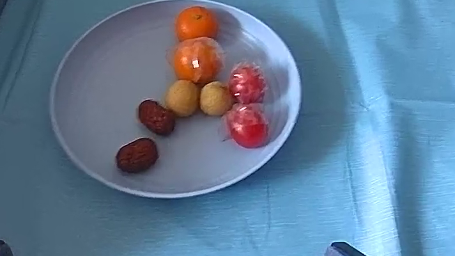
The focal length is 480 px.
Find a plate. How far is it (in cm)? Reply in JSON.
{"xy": [115, 68], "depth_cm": 41.2}
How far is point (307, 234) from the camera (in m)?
0.327
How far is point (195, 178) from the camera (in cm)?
35.3
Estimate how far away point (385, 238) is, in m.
0.308
